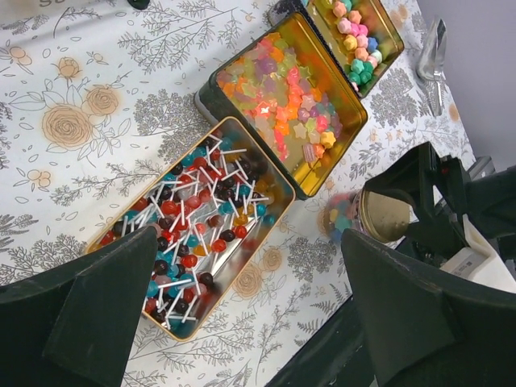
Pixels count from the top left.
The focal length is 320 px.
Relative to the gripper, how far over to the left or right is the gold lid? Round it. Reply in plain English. Best guess: 16 cm right.
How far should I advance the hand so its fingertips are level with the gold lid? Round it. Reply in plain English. The gold lid: 15 cm.
